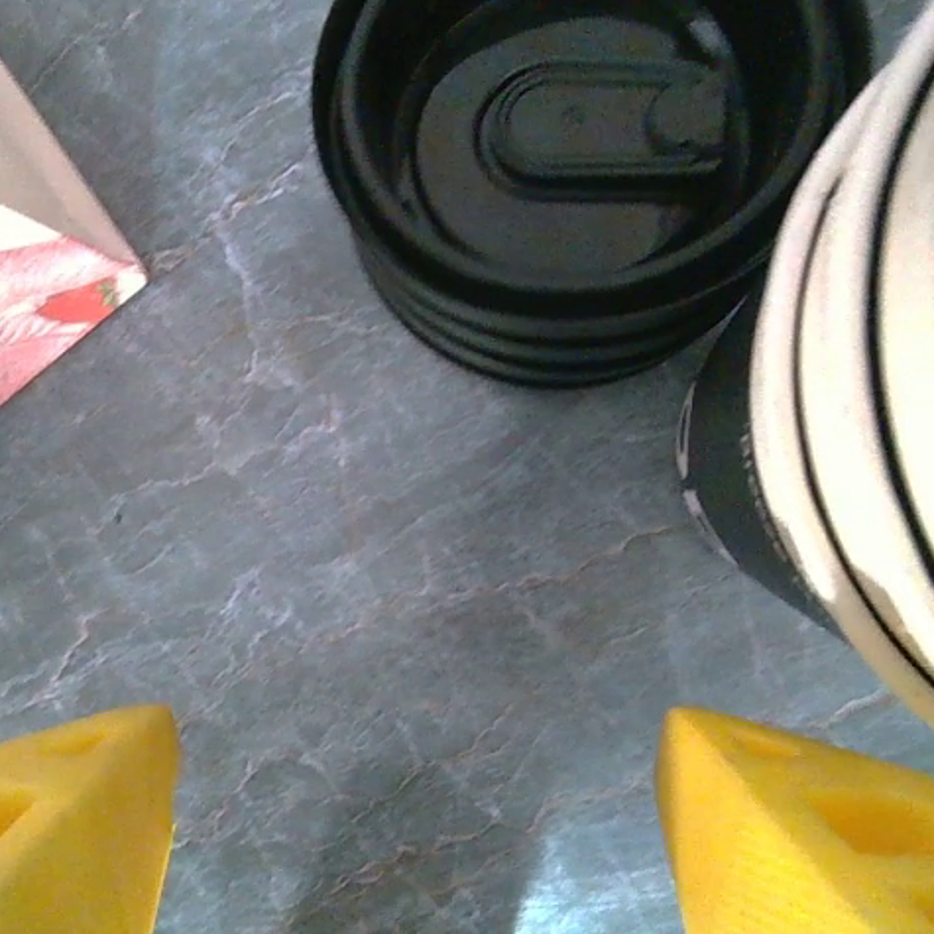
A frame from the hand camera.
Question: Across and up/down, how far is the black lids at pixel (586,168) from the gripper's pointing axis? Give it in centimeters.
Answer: 3.1 cm right, 5.8 cm up

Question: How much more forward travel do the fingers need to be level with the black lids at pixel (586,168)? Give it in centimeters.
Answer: approx. 8.0 cm

